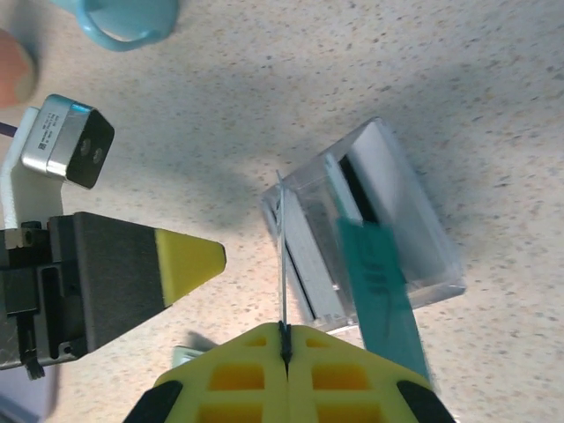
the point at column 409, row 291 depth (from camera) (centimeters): 18
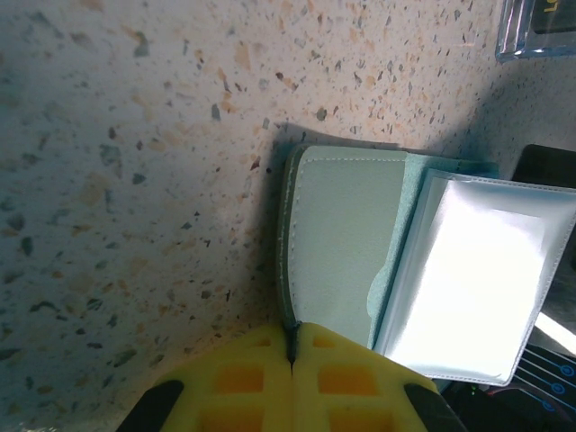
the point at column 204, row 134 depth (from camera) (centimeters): 7
